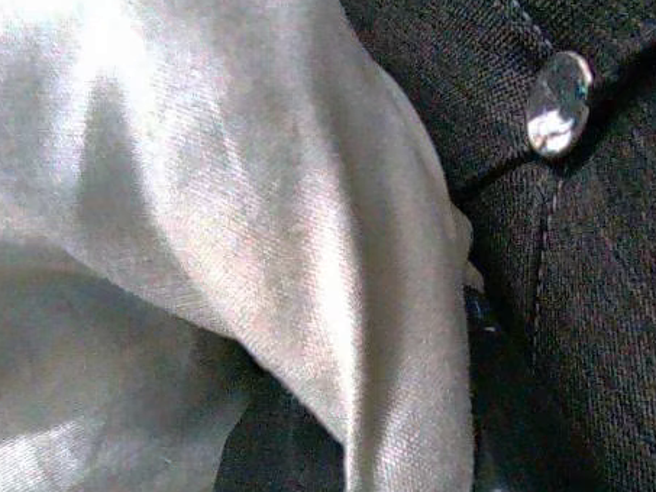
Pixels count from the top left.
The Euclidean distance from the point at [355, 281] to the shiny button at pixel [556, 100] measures 3.9 cm.
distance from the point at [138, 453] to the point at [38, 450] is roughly 1.2 cm
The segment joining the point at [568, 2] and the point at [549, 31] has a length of 0.4 cm.
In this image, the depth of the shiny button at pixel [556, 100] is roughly 7.6 cm.
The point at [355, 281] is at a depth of 5.7 cm.
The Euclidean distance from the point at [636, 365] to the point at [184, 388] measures 5.8 cm.
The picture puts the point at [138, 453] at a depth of 7.5 cm.
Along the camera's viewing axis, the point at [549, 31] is 7.4 cm out.
